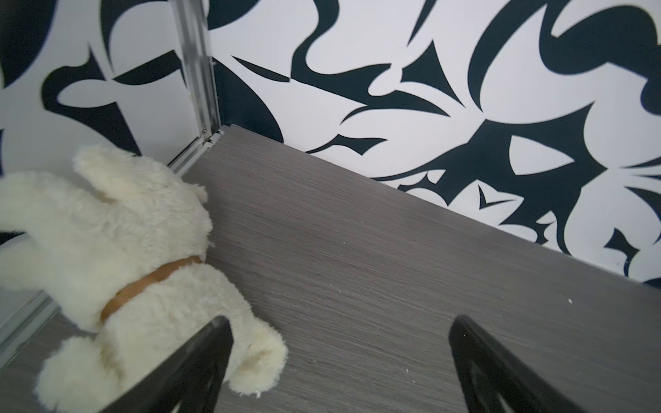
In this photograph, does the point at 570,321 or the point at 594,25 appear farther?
the point at 570,321

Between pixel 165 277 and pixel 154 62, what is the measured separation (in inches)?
12.21

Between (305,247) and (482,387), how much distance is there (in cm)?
29.3

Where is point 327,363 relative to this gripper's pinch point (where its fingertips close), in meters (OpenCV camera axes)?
(-0.008, 0.131, 0.177)

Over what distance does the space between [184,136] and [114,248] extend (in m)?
0.312

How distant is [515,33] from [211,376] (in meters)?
0.454

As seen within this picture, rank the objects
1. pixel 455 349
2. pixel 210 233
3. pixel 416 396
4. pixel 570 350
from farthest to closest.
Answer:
pixel 570 350 > pixel 210 233 > pixel 416 396 > pixel 455 349

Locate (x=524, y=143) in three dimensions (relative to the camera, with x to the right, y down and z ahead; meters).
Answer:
(0.330, -0.092, 0.400)

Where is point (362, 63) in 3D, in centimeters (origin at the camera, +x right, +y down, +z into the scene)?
(4.3, -20.5, 36.9)

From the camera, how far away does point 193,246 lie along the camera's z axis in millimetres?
244

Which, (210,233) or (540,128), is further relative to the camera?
(540,128)

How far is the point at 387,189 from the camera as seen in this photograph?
47.9 cm

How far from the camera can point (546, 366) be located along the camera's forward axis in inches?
13.58

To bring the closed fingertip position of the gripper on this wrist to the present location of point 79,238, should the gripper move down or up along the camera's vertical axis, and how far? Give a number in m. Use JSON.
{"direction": "up", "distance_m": 0.022}

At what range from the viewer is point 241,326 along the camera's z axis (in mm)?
218

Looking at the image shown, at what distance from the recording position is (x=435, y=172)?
0.472 metres

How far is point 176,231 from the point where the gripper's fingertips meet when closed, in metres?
0.211

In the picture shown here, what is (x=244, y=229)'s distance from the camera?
0.345 m

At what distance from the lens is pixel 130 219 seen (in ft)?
0.673

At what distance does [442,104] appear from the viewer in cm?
38.6

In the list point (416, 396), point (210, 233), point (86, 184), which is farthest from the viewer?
point (210, 233)

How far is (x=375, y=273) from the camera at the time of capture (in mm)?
360

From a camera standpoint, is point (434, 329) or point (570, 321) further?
point (570, 321)

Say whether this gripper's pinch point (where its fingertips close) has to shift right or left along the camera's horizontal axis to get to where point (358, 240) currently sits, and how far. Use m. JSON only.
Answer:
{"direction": "right", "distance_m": 0.040}

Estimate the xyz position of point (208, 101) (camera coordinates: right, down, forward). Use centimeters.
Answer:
(-24.6, -18.0, 44.9)

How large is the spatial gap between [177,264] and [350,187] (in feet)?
1.015

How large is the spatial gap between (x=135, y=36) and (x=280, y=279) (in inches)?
13.91
